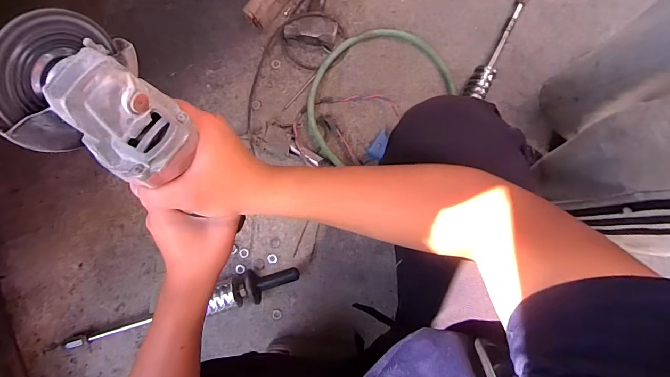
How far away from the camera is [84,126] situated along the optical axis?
0.778 ft

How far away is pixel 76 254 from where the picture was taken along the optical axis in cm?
79.7

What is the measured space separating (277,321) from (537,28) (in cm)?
87.6

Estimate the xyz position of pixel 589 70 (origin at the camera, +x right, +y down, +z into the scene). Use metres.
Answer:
(0.421, -0.197, 0.637)

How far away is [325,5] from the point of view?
32.56 inches

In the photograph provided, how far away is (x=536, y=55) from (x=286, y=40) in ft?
1.843

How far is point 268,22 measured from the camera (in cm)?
81.2

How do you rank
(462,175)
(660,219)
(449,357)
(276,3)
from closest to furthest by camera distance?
(449,357) < (462,175) < (660,219) < (276,3)

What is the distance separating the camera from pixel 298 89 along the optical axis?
829 mm

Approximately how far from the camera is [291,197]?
0.340 m

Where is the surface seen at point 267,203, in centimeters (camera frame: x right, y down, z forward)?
(-6.3, 1.4, 33.3)

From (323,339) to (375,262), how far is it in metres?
0.208

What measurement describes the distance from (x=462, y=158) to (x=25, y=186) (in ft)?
3.003

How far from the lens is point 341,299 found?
802mm

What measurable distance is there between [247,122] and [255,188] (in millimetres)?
530

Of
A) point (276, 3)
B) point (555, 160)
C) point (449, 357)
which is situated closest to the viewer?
point (449, 357)

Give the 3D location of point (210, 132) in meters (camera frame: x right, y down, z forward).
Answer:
(-0.107, -0.048, 0.304)

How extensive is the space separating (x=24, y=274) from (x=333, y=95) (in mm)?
807

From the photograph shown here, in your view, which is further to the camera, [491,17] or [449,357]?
[491,17]

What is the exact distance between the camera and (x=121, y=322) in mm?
798

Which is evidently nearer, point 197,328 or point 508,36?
point 197,328

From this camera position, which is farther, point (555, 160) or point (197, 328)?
point (555, 160)

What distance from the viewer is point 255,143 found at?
0.779 m
